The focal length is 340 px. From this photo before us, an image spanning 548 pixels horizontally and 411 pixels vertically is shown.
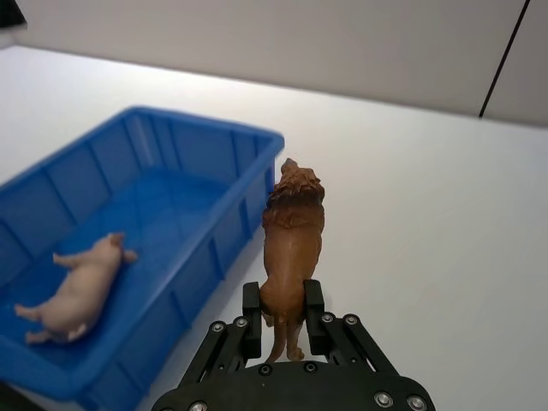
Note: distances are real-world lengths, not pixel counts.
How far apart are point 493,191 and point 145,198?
0.358 metres

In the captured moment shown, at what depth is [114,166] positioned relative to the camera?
0.342 metres

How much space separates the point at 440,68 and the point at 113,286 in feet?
1.547

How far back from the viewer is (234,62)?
0.572 meters

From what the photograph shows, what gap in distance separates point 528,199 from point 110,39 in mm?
719

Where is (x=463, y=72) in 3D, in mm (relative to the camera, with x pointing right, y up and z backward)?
(254, 177, -443)

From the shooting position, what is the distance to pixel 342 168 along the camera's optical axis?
1.262 ft

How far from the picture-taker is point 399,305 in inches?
9.89

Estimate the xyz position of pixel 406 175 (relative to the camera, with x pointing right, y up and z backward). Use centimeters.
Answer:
(14.8, 3.3, -37.0)

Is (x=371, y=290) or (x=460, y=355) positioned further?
(x=371, y=290)

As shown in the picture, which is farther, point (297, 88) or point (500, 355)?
point (297, 88)

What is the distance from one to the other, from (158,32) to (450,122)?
50.3 centimetres

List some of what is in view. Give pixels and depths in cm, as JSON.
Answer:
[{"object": "white table", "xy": [427, 196], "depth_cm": 34.3}, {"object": "pale pink doll", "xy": [75, 292], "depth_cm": 23.1}, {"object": "blue box", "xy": [175, 175], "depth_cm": 37.4}]

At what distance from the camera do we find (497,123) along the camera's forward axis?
1.474ft

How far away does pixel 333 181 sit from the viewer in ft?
1.200

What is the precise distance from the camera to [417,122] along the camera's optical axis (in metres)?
0.457

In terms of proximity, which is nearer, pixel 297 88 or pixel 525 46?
pixel 525 46

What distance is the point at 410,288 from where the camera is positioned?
0.262 metres
